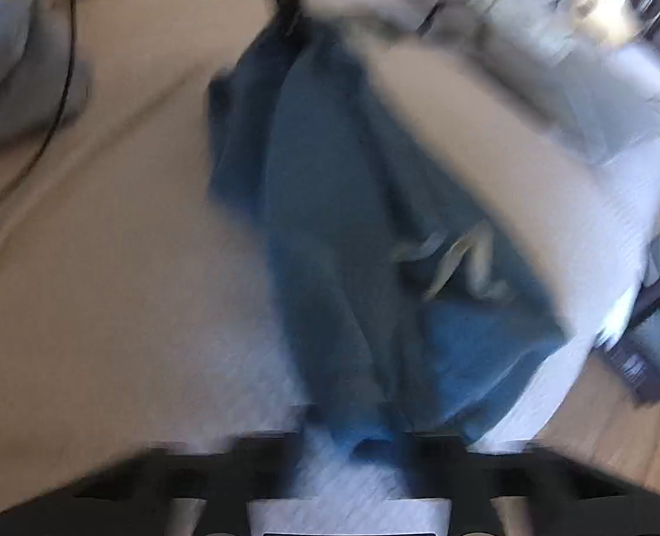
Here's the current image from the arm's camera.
1. Report the depth value at the point at (300, 70).
A. 151 mm B. 576 mm C. 236 mm D. 369 mm
C.
2. The point at (77, 64) is how far from the point at (261, 308)?
A. 99 mm B. 61 mm C. 266 mm D. 163 mm
C.
3. What distance is the point at (253, 246) from the camera at?
A. 248 mm B. 510 mm
A.
4. Judge whether the point at (42, 125) lies more than 400 mm away from the camera.
A. Yes B. No
B.
5. Can you tell me which is farther away, the point at (261, 308) or the point at (77, 64)?
A. the point at (77, 64) B. the point at (261, 308)
A.
6. Tell me how far into the scene the point at (36, 480) sits, measured from the camera.
A. 96 mm B. 242 mm C. 153 mm D. 61 mm
C.
